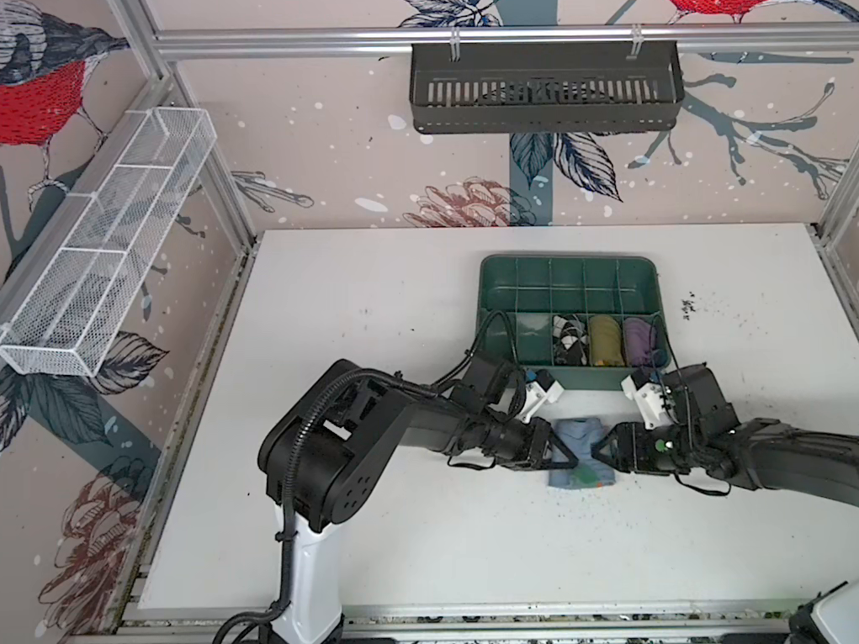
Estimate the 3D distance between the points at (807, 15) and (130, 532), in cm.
127.9
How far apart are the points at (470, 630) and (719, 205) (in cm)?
88.2
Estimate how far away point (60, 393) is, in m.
0.774
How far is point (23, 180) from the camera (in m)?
0.726
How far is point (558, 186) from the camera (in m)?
1.193
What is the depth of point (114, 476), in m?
0.875
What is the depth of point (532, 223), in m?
1.251
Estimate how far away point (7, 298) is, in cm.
66.3
